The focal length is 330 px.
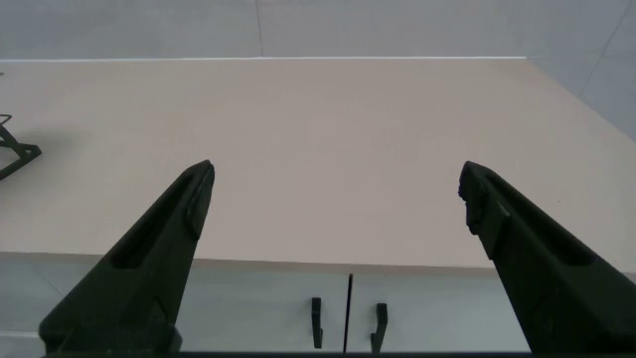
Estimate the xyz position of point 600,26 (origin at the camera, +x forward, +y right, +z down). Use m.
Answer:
(0.772, 0.672, -0.361)

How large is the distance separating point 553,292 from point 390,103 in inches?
20.66

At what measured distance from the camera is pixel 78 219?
1.265 feet

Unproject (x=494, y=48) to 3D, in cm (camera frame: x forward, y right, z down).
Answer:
(80.9, 44.2, -32.5)

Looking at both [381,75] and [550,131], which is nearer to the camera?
[550,131]

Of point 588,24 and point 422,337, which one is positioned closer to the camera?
point 422,337

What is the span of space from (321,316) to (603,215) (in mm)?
365

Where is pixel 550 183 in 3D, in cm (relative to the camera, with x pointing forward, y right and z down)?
(42.0, 30.1, 0.6)

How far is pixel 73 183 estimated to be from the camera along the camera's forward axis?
43.0cm

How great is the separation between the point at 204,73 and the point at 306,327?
0.523 m

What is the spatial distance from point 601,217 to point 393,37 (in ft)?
1.946

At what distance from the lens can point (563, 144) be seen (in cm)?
48.2

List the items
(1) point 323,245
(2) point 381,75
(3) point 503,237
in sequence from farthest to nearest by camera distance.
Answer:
1. (2) point 381,75
2. (1) point 323,245
3. (3) point 503,237

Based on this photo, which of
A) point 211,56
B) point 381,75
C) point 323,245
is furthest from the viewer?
point 211,56

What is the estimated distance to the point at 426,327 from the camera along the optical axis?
43.9 cm

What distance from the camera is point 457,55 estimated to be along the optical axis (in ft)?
2.686

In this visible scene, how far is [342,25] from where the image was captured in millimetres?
785

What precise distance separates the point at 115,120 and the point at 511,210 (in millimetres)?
603

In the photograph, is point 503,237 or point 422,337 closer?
point 503,237

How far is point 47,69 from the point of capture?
27.78 inches

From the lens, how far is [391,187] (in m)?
0.419

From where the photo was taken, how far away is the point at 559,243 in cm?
8.4

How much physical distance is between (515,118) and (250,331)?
542mm
